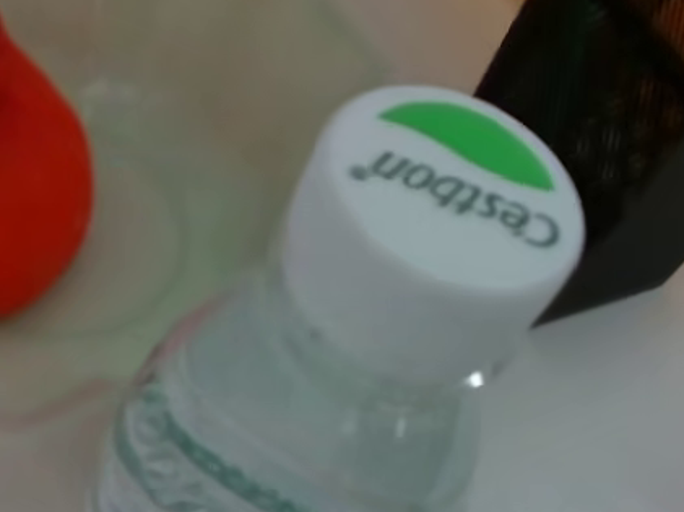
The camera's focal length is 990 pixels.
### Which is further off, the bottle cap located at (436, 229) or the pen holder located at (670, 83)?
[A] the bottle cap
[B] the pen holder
[B] the pen holder

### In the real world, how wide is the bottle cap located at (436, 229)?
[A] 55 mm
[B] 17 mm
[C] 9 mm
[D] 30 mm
[D] 30 mm

